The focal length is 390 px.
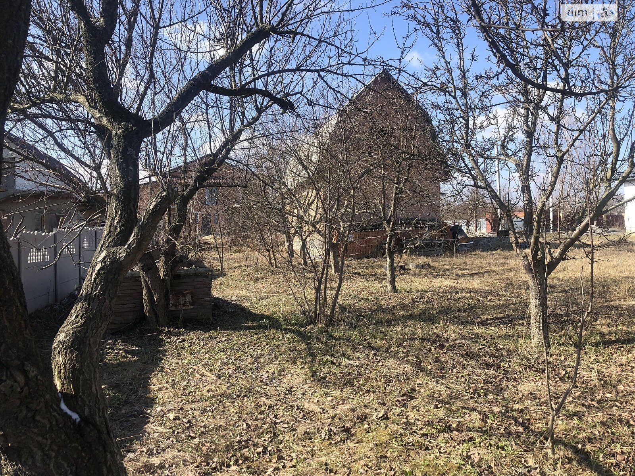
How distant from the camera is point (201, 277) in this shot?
7.86 meters

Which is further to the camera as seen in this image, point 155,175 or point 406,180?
point 406,180

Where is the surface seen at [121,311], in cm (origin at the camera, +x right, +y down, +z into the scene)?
(-364, 136, 730)

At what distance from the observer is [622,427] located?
12.0 ft

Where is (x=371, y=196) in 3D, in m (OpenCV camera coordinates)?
(1.55, -1.19, 11.27)

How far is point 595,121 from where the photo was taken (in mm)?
4867

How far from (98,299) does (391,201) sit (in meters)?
9.64

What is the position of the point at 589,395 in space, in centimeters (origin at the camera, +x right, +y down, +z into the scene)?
(298, 173, 431)

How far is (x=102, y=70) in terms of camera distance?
11.0ft

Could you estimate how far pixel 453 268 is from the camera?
15219 mm

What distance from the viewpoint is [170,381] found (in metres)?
5.17

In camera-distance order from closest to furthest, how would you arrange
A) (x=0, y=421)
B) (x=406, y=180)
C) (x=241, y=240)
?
(x=0, y=421)
(x=406, y=180)
(x=241, y=240)

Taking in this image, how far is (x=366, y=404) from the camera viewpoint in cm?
423

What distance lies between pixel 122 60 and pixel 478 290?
380 inches

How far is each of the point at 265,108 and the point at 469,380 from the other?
4.95 m

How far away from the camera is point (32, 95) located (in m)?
4.36

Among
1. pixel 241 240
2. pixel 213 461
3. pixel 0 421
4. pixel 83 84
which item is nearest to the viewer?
pixel 0 421

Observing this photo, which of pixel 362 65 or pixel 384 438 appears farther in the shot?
pixel 362 65

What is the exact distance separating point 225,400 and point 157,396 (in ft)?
2.94

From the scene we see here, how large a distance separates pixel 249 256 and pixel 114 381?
45.6ft

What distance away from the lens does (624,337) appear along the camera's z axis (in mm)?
6113

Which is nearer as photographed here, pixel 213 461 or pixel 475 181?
pixel 213 461

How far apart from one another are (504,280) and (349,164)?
7.58 meters
